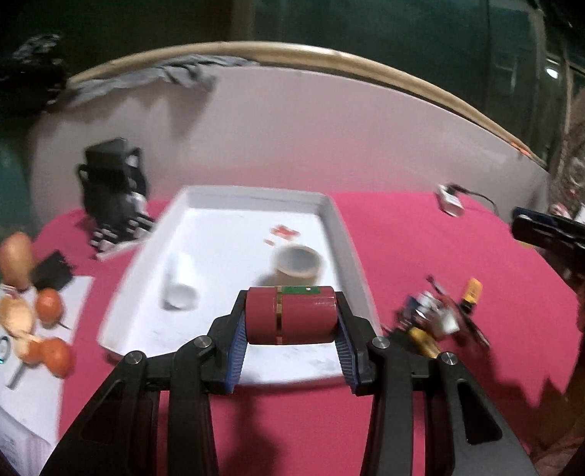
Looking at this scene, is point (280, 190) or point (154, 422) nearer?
point (154, 422)

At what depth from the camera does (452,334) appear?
223 mm

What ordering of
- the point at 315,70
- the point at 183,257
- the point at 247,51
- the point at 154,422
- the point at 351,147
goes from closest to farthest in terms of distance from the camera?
the point at 154,422 → the point at 183,257 → the point at 247,51 → the point at 315,70 → the point at 351,147

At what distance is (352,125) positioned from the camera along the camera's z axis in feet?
1.371

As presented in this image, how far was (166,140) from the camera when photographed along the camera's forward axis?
33.9 cm

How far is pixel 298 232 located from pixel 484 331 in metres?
0.316

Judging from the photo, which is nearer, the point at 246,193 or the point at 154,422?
the point at 154,422

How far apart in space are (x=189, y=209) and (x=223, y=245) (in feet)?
0.411

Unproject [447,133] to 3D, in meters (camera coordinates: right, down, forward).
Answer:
(0.407, -0.276, 0.482)

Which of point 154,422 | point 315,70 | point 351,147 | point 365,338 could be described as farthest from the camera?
point 351,147

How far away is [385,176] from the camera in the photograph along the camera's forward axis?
50.8 cm

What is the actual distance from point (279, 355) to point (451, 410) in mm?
179

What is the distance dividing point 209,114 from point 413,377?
41.5 centimetres

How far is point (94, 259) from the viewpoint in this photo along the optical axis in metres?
0.253

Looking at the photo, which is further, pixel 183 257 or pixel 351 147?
pixel 351 147

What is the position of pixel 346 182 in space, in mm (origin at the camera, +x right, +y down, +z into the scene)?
(116, -119, 491)

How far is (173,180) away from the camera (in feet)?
1.259

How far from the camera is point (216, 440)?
12.5 centimetres

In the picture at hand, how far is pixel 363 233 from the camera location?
14.99 inches

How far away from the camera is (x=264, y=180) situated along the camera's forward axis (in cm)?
44.0

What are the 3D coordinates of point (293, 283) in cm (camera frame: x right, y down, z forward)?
(0.1, 4.4, 23.0)

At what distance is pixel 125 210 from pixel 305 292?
311mm

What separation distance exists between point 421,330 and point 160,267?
0.321m
